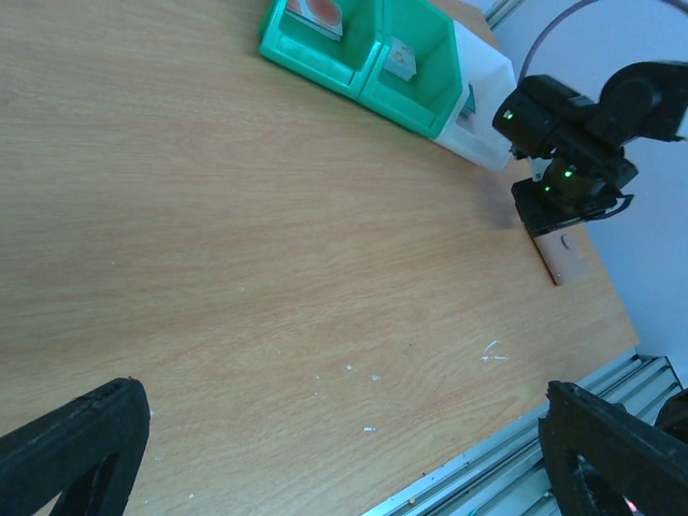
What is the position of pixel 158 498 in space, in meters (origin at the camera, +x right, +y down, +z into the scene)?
(-0.118, 0.157, 0.270)

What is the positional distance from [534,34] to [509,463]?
2.549 feet

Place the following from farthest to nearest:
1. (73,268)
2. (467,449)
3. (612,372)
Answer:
(612,372) → (467,449) → (73,268)

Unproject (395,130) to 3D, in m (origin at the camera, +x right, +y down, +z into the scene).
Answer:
(0.070, -0.161, 0.544)

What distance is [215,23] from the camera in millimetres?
451

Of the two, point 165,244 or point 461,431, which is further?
point 461,431

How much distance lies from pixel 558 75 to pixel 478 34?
0.556 feet

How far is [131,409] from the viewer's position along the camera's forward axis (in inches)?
3.50

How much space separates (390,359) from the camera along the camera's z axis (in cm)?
40.7

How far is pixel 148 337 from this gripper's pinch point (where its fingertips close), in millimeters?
250

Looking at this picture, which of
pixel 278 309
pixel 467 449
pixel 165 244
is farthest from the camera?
pixel 467 449

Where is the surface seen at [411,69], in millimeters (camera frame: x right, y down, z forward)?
(100, -263, 593)

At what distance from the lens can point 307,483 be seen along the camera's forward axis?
32.3 centimetres

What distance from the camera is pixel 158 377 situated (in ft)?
0.969

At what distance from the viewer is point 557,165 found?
419 millimetres

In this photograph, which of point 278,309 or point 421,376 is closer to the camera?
point 278,309

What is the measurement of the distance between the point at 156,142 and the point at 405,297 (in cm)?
28.2

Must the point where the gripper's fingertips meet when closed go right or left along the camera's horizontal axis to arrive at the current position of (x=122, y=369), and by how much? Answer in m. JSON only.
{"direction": "left", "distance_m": 0.150}

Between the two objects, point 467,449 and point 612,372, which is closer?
point 467,449

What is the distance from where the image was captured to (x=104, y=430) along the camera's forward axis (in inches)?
3.11

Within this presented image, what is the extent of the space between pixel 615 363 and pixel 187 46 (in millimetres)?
708

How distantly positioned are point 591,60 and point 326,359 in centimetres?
73.1

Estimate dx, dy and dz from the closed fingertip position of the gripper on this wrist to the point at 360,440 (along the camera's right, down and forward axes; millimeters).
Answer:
(17, 125, 264)

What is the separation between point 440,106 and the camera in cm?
52.9

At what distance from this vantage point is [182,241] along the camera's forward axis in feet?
1.120

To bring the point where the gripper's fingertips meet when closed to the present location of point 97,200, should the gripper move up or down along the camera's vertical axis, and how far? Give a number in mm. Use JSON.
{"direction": "up", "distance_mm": 75}

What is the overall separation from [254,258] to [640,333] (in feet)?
2.319
